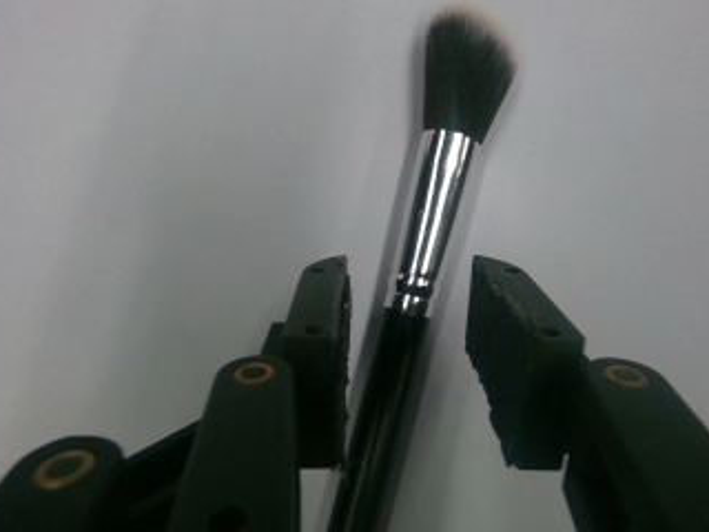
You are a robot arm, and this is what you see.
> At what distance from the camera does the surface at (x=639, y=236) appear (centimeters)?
I'd estimate 12.7 centimeters.
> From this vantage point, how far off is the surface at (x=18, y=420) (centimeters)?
It's 13.3 centimeters away.
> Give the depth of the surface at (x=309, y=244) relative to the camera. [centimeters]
Roughly 13.2 centimeters from the viewpoint.
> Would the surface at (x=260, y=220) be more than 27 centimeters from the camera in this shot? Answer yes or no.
no
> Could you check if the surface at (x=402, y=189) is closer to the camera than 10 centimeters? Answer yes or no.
no
